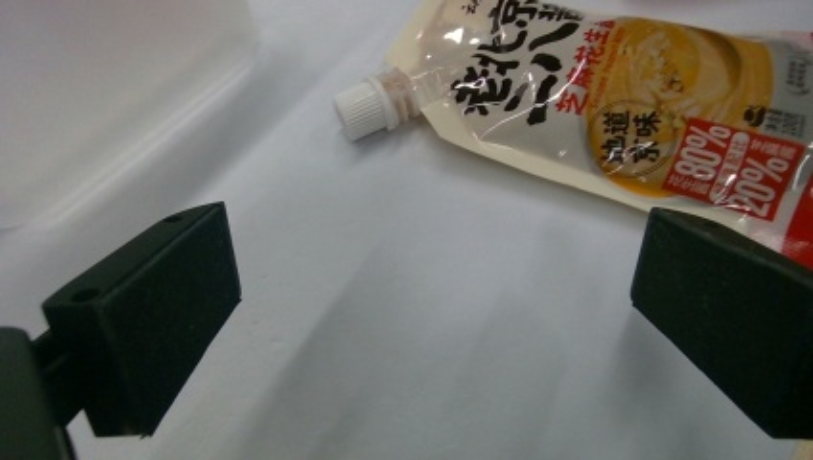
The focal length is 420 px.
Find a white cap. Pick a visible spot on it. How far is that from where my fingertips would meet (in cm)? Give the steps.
Where the fingertips would meet: pixel (443, 237), depth ≈ 11.2 cm
White cap: pixel (365, 110), depth ≈ 14.4 cm
Forward = object depth - fingertip depth = 14.4 - 11.2 = 3.2 cm
Right of the fingertips ≈ -2.4 cm
Down from the fingertips ≈ -4.3 cm
Total distance = sqrt(forward^2 + right^2 + down^2) = sqrt(3.2^2 + (-2.4)^2 + (-4.3)^2) = 5.9 cm
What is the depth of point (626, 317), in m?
0.116
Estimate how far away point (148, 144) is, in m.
0.167
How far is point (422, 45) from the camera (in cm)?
16.3
